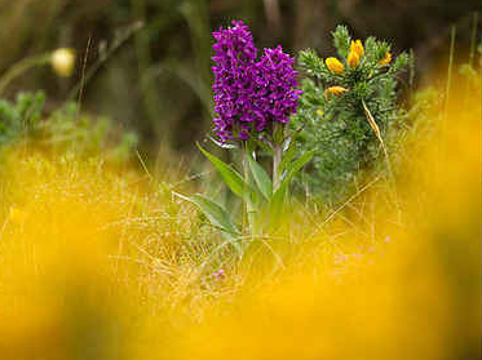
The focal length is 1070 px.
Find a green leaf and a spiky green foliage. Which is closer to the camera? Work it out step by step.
Green leaf: pixel (286, 185), depth ≈ 70.4 cm
Spiky green foliage: pixel (345, 111), depth ≈ 80.0 cm
Comparison: 70.4 < 80.0
Closer: green leaf
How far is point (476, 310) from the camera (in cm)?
60.9
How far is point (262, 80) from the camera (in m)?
0.706
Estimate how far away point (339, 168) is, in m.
0.855
